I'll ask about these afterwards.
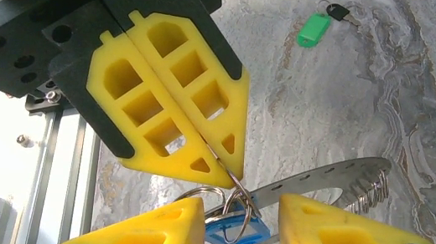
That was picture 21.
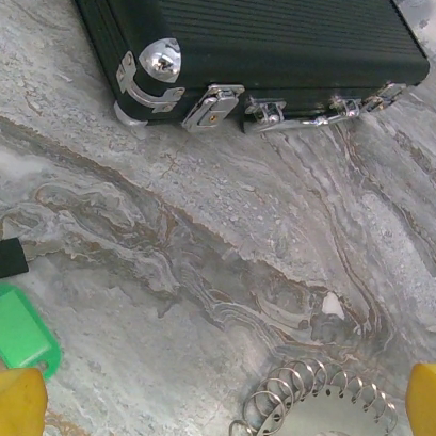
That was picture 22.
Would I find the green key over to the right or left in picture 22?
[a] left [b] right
a
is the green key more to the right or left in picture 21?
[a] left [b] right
b
